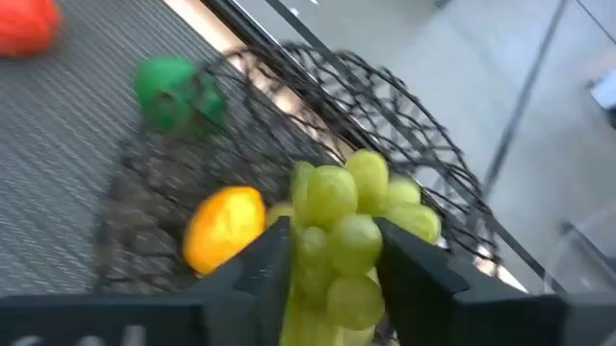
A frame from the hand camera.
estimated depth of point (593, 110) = 259.7 cm
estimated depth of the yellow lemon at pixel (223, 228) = 23.6 cm
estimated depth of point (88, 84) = 28.7 cm
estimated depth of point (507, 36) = 241.2 cm
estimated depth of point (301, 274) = 9.2 cm
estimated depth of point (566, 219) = 193.1 cm
